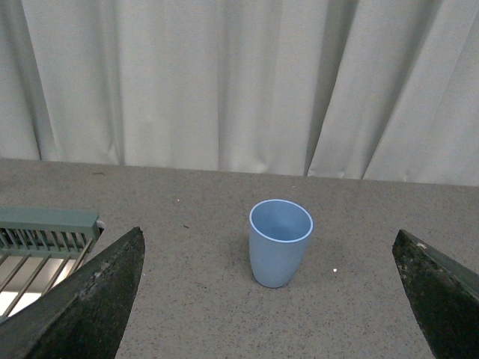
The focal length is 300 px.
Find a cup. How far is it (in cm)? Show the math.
Position in the image: (280, 224)
Edge pixels: (281, 200), (281, 286)
Size in pixels = 286 - 200 = 86 px
Actual size ≈ 11.5 cm
Distance from the camera = focal length · actual size / size in pixels = 300 · 11.5 / 86 = 40.1 cm
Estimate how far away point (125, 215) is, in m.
0.523
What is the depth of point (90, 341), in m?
0.071
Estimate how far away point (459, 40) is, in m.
0.493
